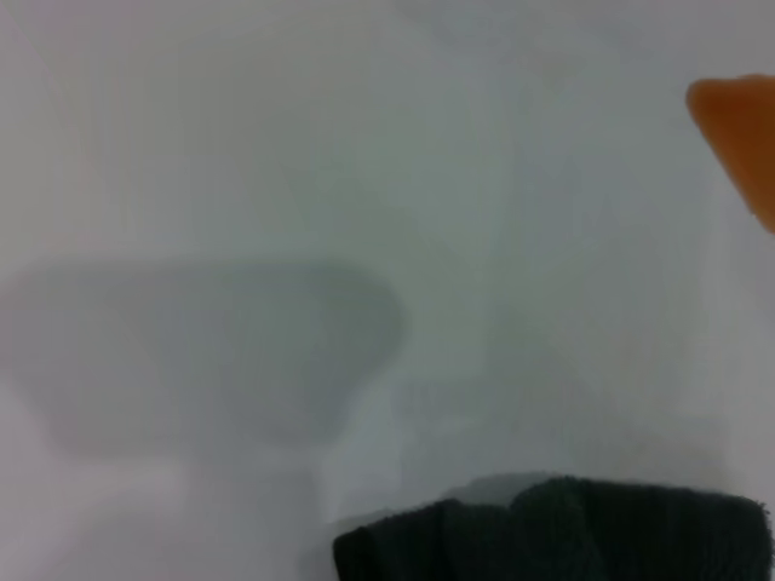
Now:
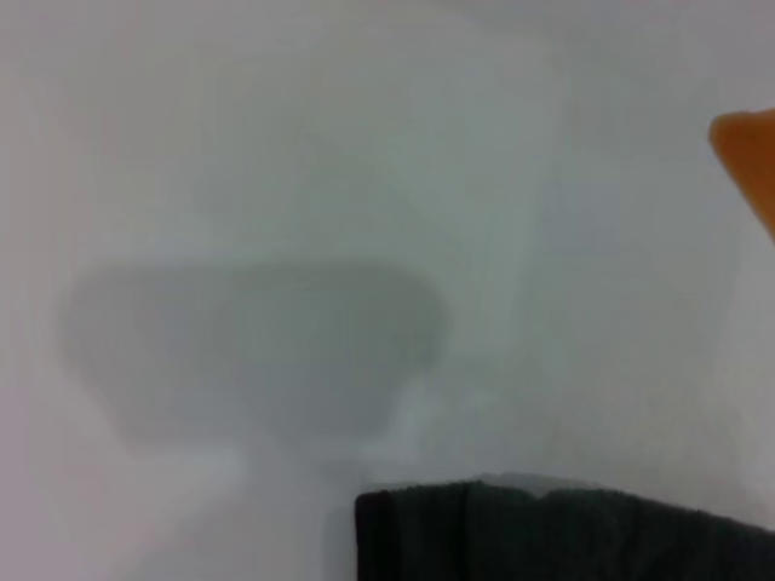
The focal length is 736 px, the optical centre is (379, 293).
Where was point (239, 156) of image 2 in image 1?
[216, 93]
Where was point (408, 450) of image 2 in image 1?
[383, 396]
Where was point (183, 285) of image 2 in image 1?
[154, 221]
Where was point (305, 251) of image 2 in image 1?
[283, 192]
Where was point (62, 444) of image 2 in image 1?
[21, 380]
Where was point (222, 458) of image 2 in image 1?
[191, 398]
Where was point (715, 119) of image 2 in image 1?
[692, 84]
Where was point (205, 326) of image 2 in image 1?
[176, 264]
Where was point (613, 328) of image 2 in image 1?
[589, 282]
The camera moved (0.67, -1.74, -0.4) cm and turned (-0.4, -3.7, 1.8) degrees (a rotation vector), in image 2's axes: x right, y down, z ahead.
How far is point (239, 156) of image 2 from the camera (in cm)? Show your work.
Match in image 1: (216, 93)
Lens distortion: small
Without the rotation = (216, 93) rotated by (0.4, 3.7, -1.8) degrees = (259, 94)
Parallax in y = 94 - 156 = -62 px
Pixels from centre = 94 - 293 = -199 px
Depth = (focal length × move down - pixels from centre × move ahead) / parallax = (736 × (-1.74) - (-199) × (-0.4)) / (-62) = (-1280.64 - 79.6) / (-62) = -1360.24 / (-62) = 21.9 cm
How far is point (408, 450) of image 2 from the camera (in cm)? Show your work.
Match in image 1: (383, 396)
Lens distortion: small
Without the rotation = (383, 396) rotated by (0.4, 3.7, -1.8) degrees = (434, 390)
Parallax in y = 390 - 450 = -60 px
Pixels from centre = 390 - 293 = 97 px
Depth = (focal length × move down - pixels from centre × move ahead) / parallax = (736 × (-1.74) - 97 × (-0.4)) / (-60) = (-1280.64 - (-38.8)) / (-60) = -1241.84 / (-60) = 20.7 cm
